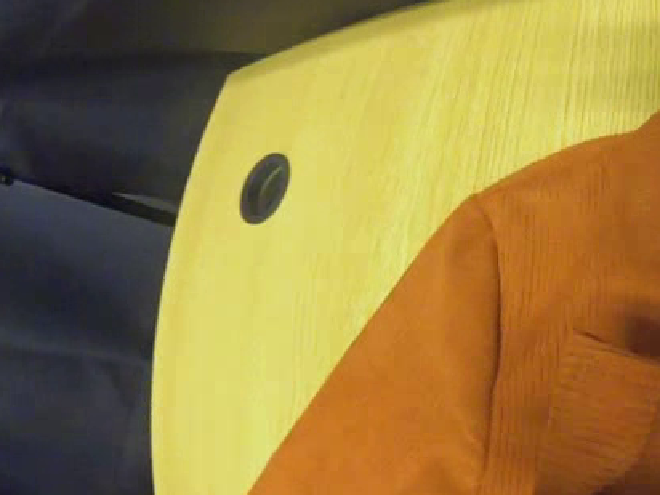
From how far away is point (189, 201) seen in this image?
1.531 feet

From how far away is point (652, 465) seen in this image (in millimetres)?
133

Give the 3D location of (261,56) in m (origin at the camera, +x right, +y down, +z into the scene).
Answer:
(-0.078, -0.194, 0.447)

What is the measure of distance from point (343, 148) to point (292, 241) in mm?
73

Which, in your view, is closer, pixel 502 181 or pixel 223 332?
pixel 502 181

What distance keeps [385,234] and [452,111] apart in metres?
0.085

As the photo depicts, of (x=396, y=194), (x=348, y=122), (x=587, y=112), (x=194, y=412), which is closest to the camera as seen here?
(x=587, y=112)

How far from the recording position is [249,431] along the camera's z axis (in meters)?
0.330

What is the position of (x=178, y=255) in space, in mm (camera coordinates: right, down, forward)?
(-140, 4, 456)

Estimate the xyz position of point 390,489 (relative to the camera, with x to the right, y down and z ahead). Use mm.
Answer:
(20, 131, 224)

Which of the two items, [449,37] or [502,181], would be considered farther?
[449,37]

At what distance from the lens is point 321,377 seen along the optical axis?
288mm

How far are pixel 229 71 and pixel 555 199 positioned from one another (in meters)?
0.393

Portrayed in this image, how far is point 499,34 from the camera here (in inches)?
10.49

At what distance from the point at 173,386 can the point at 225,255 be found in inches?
5.39

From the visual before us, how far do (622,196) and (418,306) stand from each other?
0.108m

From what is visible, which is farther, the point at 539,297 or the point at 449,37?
the point at 449,37

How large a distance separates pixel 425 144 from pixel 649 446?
20.7 centimetres

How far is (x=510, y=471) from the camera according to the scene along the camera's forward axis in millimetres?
179

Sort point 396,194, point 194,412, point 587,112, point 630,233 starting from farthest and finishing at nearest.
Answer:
point 194,412 > point 396,194 > point 587,112 > point 630,233

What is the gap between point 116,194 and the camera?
636 mm

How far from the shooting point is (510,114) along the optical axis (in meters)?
0.244

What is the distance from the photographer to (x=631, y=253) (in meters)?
0.169
